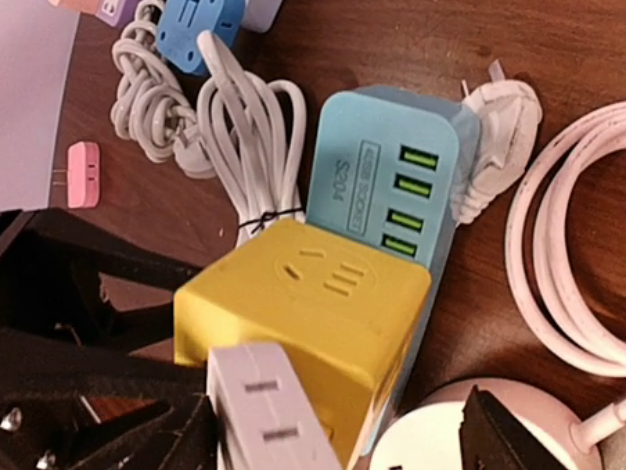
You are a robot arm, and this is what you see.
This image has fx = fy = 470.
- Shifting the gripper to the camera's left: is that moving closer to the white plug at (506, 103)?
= no
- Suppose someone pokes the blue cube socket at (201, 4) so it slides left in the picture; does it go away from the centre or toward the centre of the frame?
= away from the centre
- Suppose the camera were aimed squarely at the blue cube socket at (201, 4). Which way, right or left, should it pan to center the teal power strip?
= right
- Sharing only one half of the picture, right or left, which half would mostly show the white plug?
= right
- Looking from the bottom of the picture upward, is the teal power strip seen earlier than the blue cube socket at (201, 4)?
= yes
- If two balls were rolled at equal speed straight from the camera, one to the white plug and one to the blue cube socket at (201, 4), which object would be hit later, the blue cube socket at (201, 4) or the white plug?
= the blue cube socket
